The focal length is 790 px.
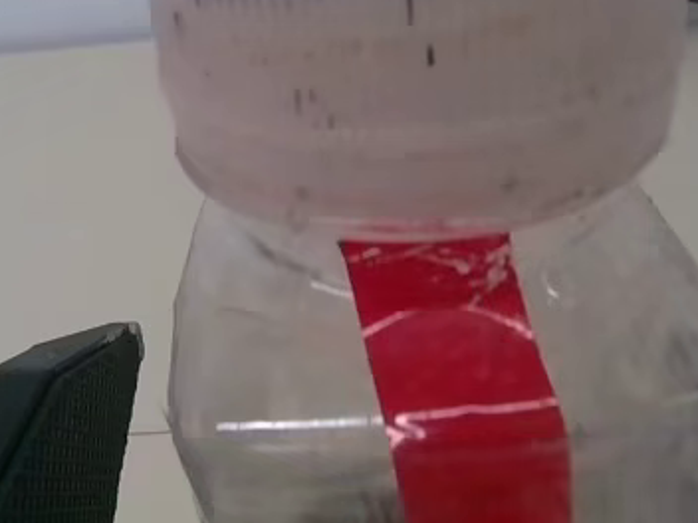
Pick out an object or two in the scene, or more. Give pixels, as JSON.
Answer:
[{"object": "bottle", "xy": [449, 401]}]

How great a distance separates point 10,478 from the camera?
0.208ft

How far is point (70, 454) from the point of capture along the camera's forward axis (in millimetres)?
75

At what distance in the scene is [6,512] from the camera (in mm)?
63

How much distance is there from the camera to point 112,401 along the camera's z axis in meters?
0.088

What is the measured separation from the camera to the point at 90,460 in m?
0.080

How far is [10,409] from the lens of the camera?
0.228ft
